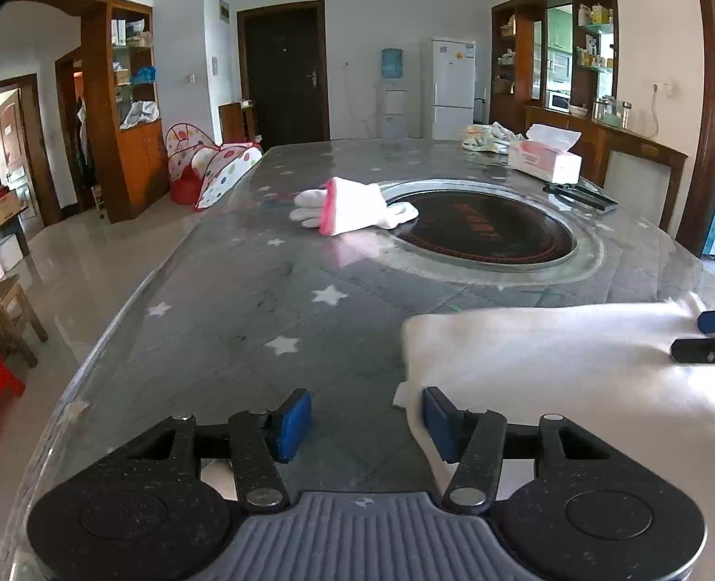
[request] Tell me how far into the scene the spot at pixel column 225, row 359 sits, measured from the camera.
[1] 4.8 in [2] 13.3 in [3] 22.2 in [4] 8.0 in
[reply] [4] 8.0 in
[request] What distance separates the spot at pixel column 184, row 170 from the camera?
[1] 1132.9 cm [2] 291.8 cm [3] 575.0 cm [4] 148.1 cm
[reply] [2] 291.8 cm
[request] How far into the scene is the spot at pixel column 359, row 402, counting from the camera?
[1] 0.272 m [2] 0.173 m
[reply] [2] 0.173 m
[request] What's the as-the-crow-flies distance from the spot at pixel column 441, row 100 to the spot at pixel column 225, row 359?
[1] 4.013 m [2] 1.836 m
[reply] [1] 4.013 m
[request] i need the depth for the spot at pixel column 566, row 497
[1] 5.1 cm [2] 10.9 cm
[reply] [1] 5.1 cm
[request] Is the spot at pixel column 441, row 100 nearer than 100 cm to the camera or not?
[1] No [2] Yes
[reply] [1] No
